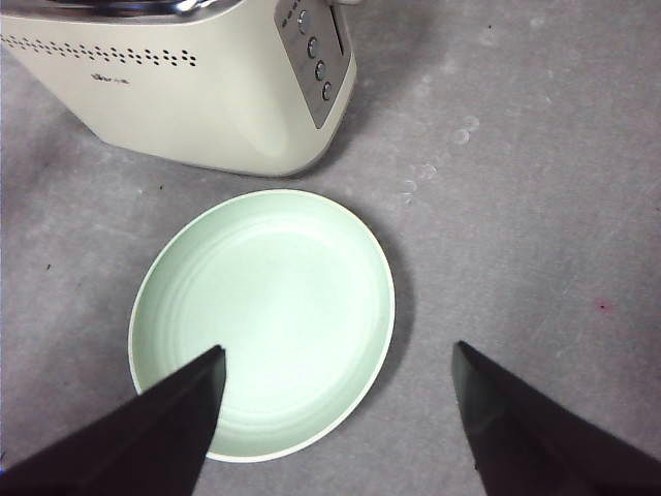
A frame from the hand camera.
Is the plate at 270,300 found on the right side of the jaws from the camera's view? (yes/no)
No
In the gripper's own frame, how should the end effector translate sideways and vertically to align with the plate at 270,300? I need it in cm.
5.4 centimeters left / 9.8 centimeters down
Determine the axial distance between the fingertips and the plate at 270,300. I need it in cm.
21.8 centimeters
